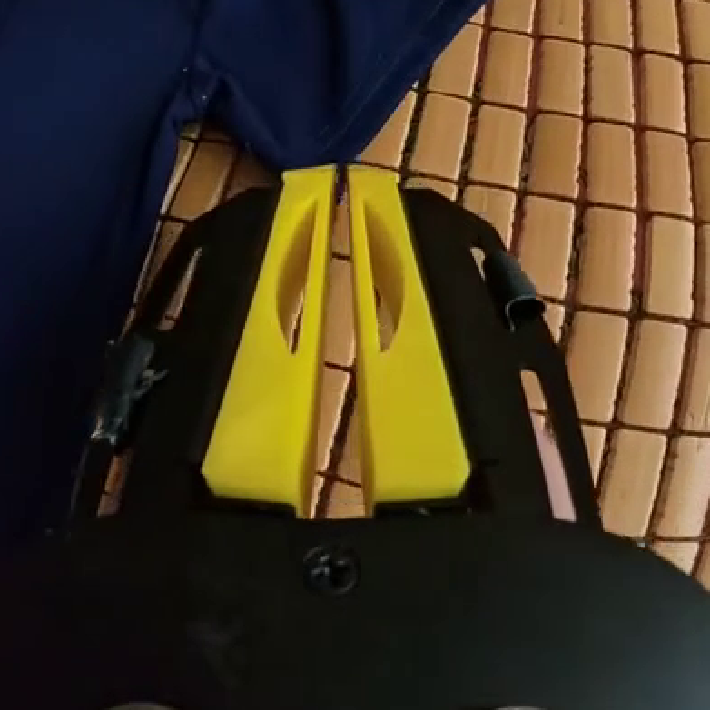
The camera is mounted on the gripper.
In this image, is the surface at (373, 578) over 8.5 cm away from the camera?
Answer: No
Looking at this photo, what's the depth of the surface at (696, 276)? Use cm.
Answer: Approx. 17 cm
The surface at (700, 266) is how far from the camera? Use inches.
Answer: Approx. 7 in
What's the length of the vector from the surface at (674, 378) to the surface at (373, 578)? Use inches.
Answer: Approx. 6 in
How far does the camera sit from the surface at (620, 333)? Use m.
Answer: Approx. 0.17 m
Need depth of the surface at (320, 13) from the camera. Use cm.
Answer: Approx. 19 cm
